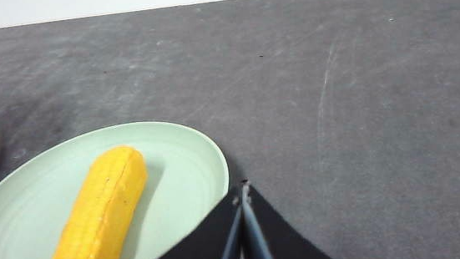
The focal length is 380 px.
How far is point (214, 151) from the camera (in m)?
0.313
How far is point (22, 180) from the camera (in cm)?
32.8
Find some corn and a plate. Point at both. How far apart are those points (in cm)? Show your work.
Corn: pixel (103, 206), depth ≈ 25.6 cm
Plate: pixel (195, 165), depth ≈ 32.6 cm
Difference in the image plane ≈ 5.7 cm
Depth difference = 32.6 - 25.6 = 7.0 cm
Straight-line distance = √(difference in the image plane² + depth difference²) = √(5.7² + 7.0²) = 9.0 cm
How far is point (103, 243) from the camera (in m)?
0.240
